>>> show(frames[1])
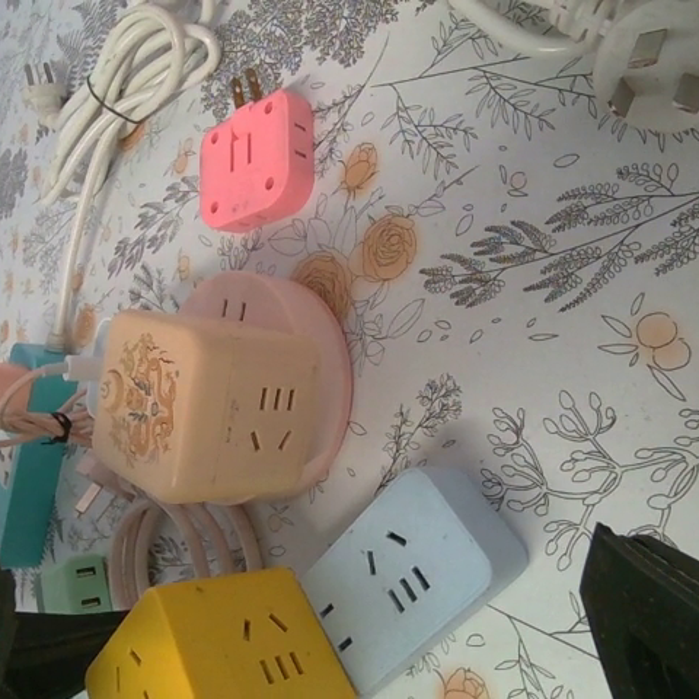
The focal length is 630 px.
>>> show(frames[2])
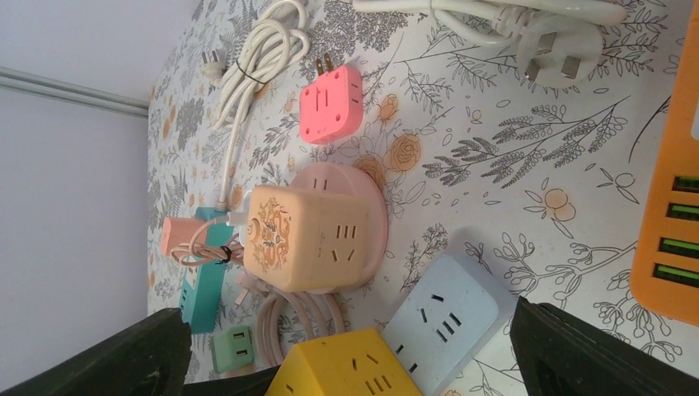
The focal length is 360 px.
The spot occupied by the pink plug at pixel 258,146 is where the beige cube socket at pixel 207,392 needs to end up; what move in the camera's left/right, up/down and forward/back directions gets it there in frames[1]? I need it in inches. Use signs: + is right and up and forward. 0.4, 4.2, 3.8
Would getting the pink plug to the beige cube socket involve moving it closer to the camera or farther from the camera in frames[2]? closer
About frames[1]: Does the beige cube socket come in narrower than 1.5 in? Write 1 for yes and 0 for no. 0
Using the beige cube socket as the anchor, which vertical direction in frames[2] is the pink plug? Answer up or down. up
